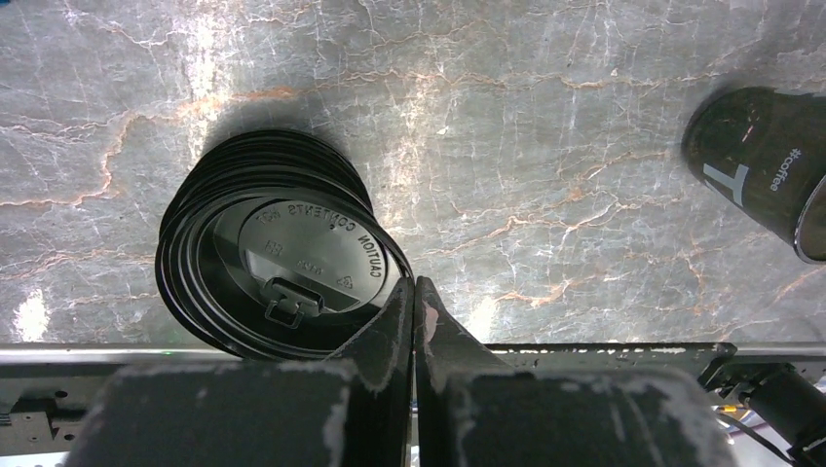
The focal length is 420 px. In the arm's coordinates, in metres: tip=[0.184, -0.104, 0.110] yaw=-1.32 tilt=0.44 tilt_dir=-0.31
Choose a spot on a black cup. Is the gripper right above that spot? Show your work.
Black cup: at (755, 131)
Going straight down, the gripper lands at: (370, 179)
Offset right in the picture ≈ 0.206 m
Offset up in the picture ≈ 0.026 m
Picture right, in the arm's axes = (cos(yaw), sin(yaw)) = (cos(-1.32), sin(-1.32)) = (0.248, -0.969)
Picture up, in the arm's axes = (-sin(yaw), cos(yaw)) = (0.969, 0.248)
Move = offset right · picture right + offset up · picture up = 0.206 · (0.248, -0.969) + 0.026 · (0.969, 0.248) = (0.076, -0.193) m
Goal = tip + move = (0.184, -0.104) + (0.076, -0.193) = (0.260, -0.297) m
Distance to move = √(0.076² + (-0.193)²) = 0.207 m
Lined up (within 0.02 m)? 0.207 ≥ 0.02, so no
